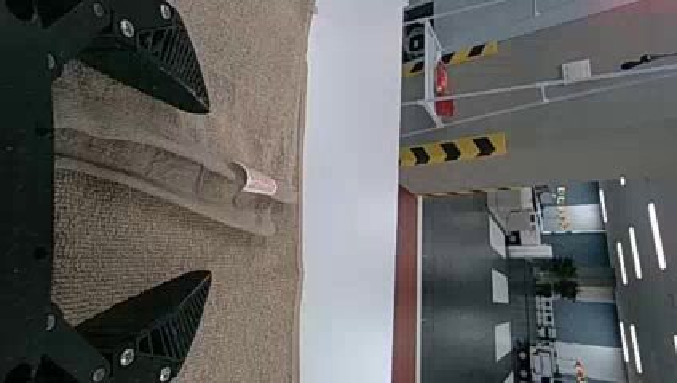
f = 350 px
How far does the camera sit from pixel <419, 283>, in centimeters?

It's 289.9 cm away.

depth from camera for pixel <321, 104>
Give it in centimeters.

33.7 cm from the camera.

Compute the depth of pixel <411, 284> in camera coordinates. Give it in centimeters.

Pixel <411, 284> sits about 273.1 cm away.

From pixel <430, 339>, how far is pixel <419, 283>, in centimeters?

Approximately 54.8 cm.

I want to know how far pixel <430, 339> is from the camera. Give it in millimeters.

3014 mm, roughly.

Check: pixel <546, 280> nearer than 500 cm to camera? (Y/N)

N

